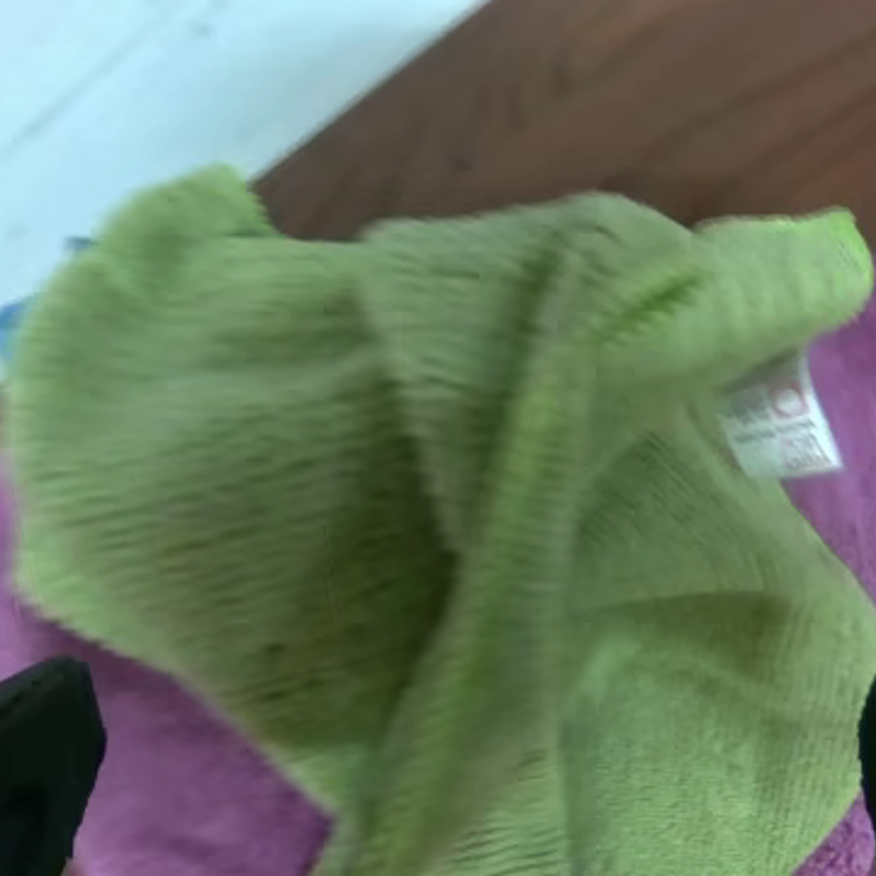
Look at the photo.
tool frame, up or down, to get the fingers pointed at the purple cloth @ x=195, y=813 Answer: down
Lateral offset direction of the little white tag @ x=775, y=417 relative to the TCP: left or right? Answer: right
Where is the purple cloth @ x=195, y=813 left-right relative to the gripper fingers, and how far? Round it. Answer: left by 5 cm
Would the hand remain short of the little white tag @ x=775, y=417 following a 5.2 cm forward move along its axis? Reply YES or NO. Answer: YES
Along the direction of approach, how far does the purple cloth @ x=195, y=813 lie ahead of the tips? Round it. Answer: 3 cm
